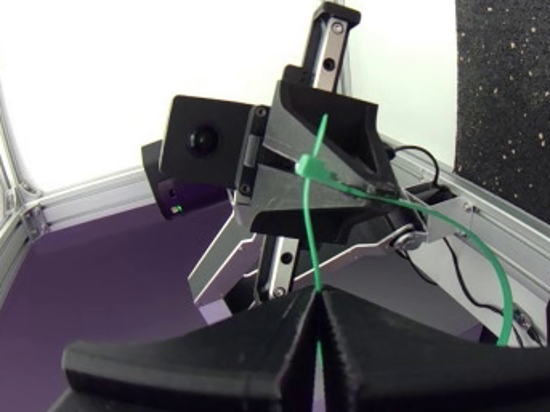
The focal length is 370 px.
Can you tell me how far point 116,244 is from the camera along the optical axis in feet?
8.09

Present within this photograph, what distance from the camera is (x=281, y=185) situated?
0.14 metres

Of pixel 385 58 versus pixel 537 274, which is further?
pixel 385 58

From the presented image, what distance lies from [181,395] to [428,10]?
54.9cm

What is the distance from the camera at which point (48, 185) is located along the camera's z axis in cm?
69.5

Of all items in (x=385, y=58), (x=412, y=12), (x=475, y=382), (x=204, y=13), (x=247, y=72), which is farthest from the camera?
(x=247, y=72)

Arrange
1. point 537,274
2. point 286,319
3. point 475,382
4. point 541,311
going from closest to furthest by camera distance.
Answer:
point 475,382 < point 286,319 < point 537,274 < point 541,311

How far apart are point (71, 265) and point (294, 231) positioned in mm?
2557

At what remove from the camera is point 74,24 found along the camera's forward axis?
586mm

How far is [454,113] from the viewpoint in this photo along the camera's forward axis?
17.93 inches

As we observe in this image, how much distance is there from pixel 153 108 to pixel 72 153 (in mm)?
201

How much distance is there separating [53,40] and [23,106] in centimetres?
14.9

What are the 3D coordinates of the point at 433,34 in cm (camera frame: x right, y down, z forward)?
(22.0, -24.7, 44.4)

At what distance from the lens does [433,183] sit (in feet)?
1.54

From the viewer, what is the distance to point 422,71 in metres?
0.50

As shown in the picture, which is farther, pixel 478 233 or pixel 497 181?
pixel 478 233

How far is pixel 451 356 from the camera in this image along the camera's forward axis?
43mm

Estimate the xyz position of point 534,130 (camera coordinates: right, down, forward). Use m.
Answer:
(0.278, -0.082, 0.315)

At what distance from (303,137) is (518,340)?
18.47 inches

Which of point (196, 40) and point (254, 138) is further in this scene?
point (196, 40)

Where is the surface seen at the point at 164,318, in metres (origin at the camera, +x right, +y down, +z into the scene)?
(-0.575, 0.568, 1.747)

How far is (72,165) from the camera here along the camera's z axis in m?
0.70

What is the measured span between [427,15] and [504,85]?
0.18 meters
